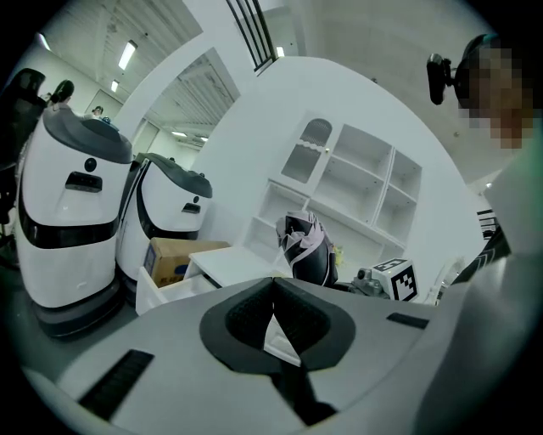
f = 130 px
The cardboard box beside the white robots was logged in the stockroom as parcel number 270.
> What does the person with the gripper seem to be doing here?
They seem to be using a gripper near a white piece of furniture with an open drawer, perhaps to handle the items around it.
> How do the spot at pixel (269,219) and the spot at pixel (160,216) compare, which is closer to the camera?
the spot at pixel (160,216)
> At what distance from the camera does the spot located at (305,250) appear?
about 7.5 inches
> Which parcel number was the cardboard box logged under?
The cardboard box was logged as parcel number 270.
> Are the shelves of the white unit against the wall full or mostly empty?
Mostly empty
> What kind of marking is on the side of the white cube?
A black and white square code pattern
